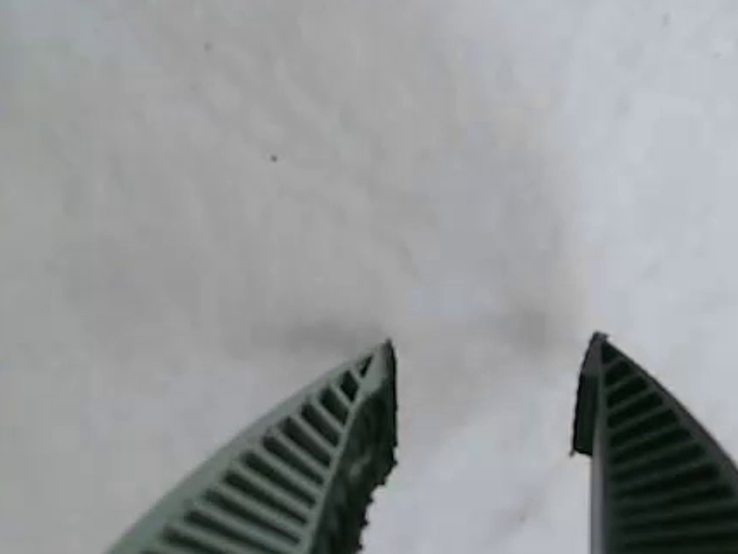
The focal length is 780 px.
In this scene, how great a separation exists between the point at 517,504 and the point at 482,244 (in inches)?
1.95

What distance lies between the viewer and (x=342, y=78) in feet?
0.436

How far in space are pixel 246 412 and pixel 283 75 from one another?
2.37 inches

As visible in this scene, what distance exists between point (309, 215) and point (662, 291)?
6.5cm

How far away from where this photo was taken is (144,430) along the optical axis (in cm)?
14.7

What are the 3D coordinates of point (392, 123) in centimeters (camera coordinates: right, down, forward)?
(0.4, -2.7, 13.4)

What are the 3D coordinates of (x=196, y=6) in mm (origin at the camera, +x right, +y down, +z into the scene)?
(-29, -45, 131)

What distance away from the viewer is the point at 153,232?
14.0cm

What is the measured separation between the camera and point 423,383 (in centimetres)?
14.3

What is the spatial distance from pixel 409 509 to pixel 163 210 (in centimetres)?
7.0

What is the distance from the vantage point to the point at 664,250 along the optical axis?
0.137m

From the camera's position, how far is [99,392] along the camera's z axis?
5.75 inches

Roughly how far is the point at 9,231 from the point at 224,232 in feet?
0.118

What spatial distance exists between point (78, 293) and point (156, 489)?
1.51 inches

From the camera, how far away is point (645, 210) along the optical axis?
0.136 meters

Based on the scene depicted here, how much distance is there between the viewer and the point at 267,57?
0.133m

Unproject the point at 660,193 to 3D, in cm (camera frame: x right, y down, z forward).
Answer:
(5.2, -1.5, 13.5)

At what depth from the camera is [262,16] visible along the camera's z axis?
13.1cm
